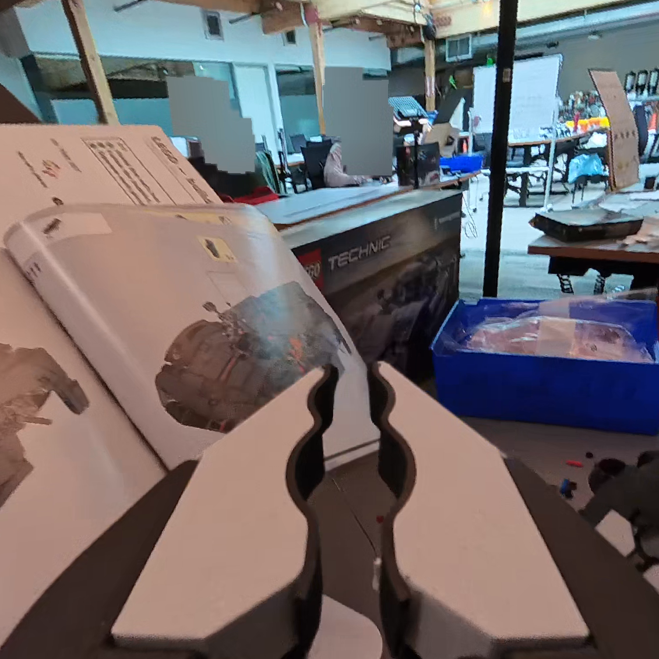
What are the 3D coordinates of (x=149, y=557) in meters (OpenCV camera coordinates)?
(-0.028, 0.036, 0.070)

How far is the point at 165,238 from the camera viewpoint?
301 millimetres

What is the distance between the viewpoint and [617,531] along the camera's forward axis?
0.911 feet

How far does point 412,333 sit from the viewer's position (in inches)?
26.60

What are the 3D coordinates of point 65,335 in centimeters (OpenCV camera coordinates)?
(-13.2, 0.6, 24.7)

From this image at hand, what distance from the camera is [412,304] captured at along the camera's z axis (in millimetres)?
661

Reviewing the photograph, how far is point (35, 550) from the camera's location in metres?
0.159

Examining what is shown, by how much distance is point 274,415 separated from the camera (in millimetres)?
107

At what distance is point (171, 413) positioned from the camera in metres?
0.226

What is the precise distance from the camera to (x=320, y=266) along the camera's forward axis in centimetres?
50.1

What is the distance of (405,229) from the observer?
615 mm

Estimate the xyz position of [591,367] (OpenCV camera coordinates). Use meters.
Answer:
(0.300, 0.048, 0.524)
